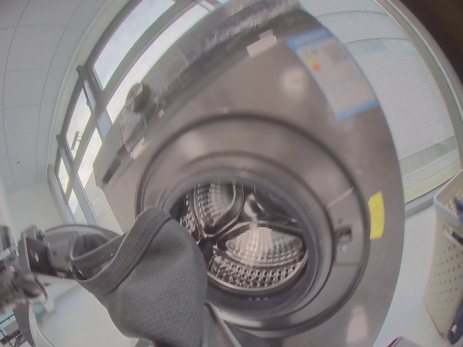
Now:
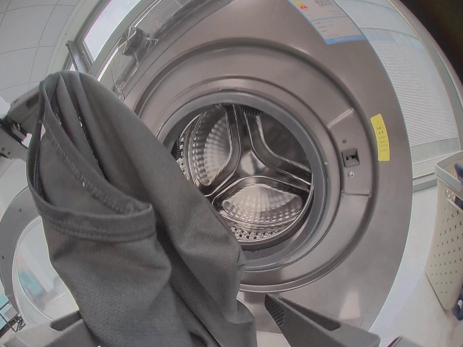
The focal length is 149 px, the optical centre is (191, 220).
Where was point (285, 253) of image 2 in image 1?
[282, 307]
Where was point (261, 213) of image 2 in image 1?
[264, 253]
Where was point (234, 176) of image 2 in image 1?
[237, 219]
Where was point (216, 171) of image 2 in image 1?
[221, 214]
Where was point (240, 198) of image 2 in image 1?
[242, 239]
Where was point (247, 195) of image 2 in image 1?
[249, 236]
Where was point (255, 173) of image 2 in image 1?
[257, 217]
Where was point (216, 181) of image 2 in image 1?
[221, 223]
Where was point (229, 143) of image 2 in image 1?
[233, 190]
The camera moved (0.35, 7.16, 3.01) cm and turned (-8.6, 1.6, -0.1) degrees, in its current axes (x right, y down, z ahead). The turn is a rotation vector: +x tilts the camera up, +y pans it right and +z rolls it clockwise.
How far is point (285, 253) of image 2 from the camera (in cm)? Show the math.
Match in image 1: (282, 307)
Lens distortion: too large to triangulate
Depth by eye: about 22.7 cm
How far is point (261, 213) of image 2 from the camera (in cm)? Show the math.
Match in image 1: (264, 253)
Lens distortion: too large to triangulate
Depth by eye: about 51.9 cm
